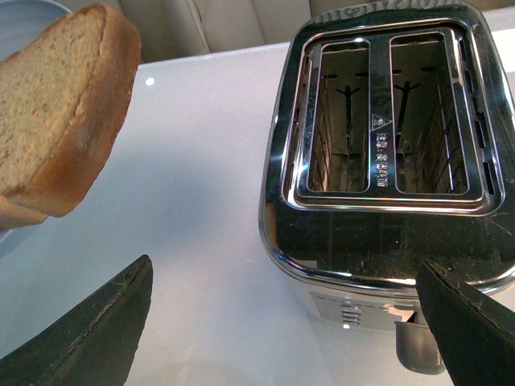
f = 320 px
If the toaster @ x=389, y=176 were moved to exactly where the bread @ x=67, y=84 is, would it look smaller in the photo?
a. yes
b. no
b
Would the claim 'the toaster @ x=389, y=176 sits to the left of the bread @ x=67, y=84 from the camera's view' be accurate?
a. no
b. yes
a
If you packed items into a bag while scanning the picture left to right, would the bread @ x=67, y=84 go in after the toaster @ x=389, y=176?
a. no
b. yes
a
